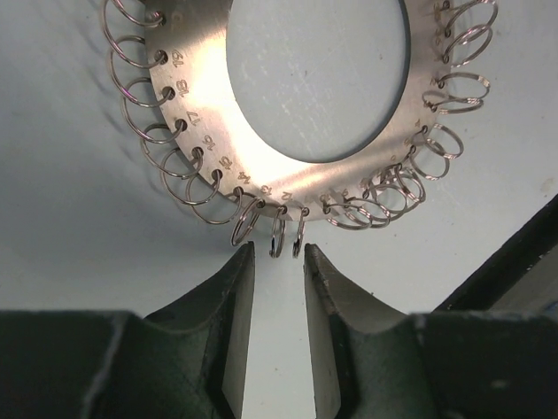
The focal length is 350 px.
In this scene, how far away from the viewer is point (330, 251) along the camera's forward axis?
0.175 metres

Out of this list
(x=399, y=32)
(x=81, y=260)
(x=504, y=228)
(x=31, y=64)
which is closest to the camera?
(x=31, y=64)

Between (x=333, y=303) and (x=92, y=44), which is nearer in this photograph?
(x=333, y=303)

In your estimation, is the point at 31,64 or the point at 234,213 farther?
the point at 234,213

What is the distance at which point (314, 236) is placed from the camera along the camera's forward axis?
168 mm

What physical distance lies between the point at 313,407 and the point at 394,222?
123 millimetres

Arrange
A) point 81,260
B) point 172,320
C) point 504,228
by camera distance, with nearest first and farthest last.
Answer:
point 172,320
point 81,260
point 504,228

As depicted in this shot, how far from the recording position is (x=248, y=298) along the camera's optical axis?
0.397ft

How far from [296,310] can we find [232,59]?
0.399 ft

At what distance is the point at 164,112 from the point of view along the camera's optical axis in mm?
123

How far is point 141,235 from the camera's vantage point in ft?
0.440

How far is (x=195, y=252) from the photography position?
0.145 meters

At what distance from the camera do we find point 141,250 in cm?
13.6

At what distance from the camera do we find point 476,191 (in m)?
0.208

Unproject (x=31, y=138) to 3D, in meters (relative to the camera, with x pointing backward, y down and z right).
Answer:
(-0.111, -0.023, -0.079)

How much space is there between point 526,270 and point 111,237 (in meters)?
0.285

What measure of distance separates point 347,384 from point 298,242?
0.346ft

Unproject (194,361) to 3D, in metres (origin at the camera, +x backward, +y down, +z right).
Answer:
(-0.051, 0.023, -0.013)

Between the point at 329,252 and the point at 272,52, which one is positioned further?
the point at 329,252

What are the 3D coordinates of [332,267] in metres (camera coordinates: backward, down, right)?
(-0.118, 0.020, 0.018)

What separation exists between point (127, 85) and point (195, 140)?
2.9 cm

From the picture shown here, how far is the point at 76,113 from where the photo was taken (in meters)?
0.114

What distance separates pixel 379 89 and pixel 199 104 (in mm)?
83
